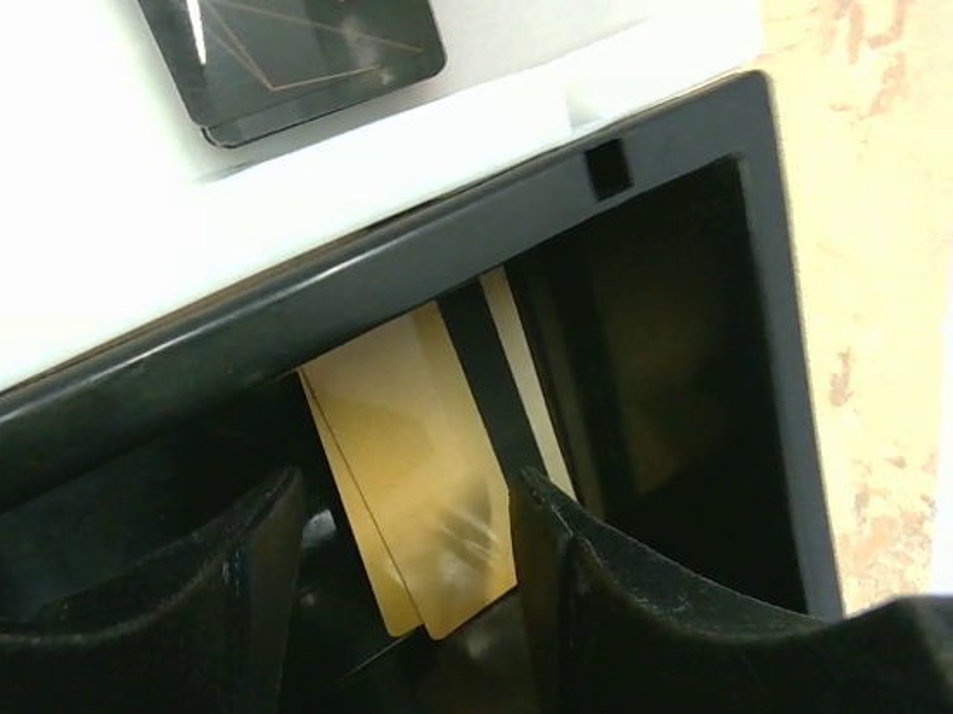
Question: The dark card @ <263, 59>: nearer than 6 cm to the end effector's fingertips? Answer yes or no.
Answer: no

